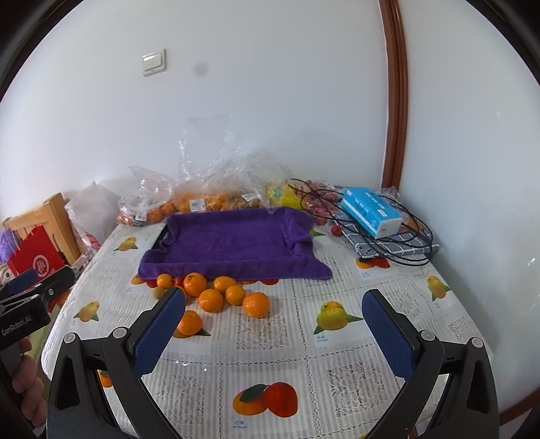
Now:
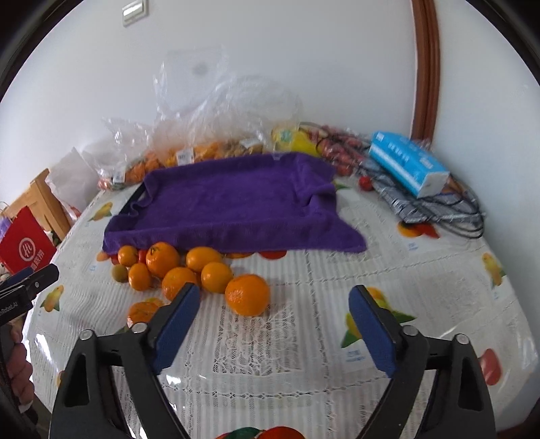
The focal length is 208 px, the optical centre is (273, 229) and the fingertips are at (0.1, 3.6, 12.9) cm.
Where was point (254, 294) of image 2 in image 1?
[261, 303]
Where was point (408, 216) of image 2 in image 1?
[364, 254]
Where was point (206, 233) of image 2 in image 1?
[226, 267]
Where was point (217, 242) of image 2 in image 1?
[233, 273]
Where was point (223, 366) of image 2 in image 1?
[242, 346]
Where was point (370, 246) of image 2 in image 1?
[335, 275]
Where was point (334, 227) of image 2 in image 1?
[310, 264]
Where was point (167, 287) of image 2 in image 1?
[202, 301]
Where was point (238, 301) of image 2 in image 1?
[252, 307]
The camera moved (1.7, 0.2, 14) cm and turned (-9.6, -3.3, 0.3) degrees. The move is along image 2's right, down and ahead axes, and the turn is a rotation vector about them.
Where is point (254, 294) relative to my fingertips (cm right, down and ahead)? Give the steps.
Same point in image 1: (261, 303)
Lens distortion: too large to triangulate
Depth by eye: about 17.9 cm
Right of the camera: about -1.8 cm
Down from the camera: about 5.7 cm
Offset = (right, down, depth) - fingertips = (-1.8, 5.7, 17.9) - (0.1, 3.6, 12.9) = (-1.9, 2.1, 5.0) cm
Would the fingertips close on that exact spot? no
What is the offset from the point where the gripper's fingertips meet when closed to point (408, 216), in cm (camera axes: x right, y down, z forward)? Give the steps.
Same point in image 1: (364, 254)
Lens distortion: too large to triangulate
Depth by eye: about 25.7 cm
Right of the camera: about 19.5 cm
Down from the camera: about -1.9 cm
Offset = (right, down, depth) - fingertips = (19.5, -1.9, 25.7) - (0.1, 3.6, 12.9) = (19.4, -5.5, 12.8) cm
Would the fingertips close on that exact spot? no
